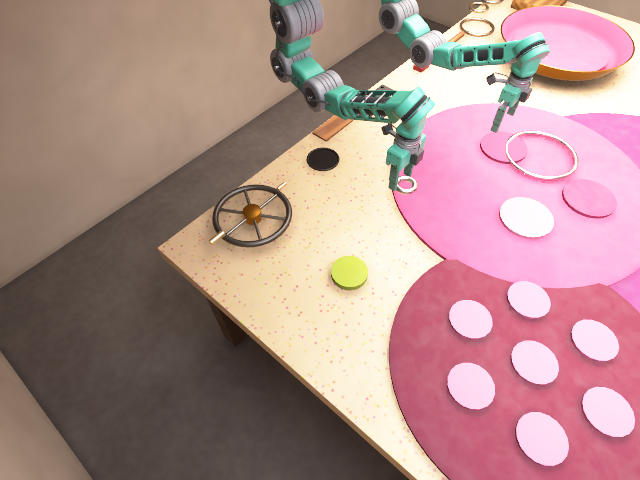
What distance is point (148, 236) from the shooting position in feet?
8.112

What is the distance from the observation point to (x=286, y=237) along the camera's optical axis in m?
1.503

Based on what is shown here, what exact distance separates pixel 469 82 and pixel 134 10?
1623mm

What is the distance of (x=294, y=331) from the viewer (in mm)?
1293

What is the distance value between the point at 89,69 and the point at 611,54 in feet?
8.189

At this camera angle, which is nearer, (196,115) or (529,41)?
(529,41)

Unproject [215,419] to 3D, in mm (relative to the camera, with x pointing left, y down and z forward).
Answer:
(455, 781, 1872)

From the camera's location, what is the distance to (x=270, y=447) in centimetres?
180.2

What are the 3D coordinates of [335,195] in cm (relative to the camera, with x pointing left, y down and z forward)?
(-5.8, -16.7, 161.6)

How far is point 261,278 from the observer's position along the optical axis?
1.405 m

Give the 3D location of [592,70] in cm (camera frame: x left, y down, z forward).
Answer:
(-125.4, -78.0, 198.0)

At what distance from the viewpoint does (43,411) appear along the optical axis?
74.79 inches

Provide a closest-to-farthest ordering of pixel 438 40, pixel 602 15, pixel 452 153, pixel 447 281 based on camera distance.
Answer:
1. pixel 447 281
2. pixel 438 40
3. pixel 452 153
4. pixel 602 15

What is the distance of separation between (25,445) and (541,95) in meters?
2.455

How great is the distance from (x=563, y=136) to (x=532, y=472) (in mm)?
1309

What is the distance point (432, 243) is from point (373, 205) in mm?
264

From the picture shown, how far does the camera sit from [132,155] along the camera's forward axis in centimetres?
247.0

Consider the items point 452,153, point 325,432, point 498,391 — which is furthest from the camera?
point 325,432

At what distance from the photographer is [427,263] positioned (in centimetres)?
142.9

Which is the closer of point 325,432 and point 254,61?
point 325,432

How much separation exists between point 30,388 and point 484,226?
2082mm

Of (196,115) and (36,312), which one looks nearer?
(36,312)

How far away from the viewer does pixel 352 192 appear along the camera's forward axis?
5.326 ft
